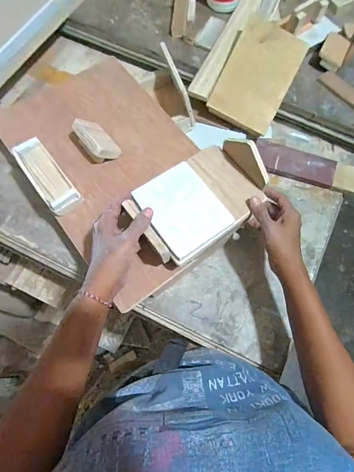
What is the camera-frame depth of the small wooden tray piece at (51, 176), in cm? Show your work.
Opposite edges: (22, 142), (71, 210)
Actual size parallel to the image plane ~ 12.5 cm
Size in pixels = sqrt((71 - 22)**2 + (210 - 142)**2) = 84 px
Focal length ~ 300 px
Depth = focal length * actual size / size in pixels = 300 * 12.5 / 84 = 44.6 cm
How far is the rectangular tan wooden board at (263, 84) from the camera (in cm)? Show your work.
Opposite edges: (279, 24), (230, 123)
Actual size parallel to the image plane ~ 19.9 cm
Size in pixels = sqrt((279 - 230)**2 + (123 - 24)**2) = 110 px
Depth = focal length * actual size / size in pixels = 300 * 19.9 / 110 = 54.3 cm
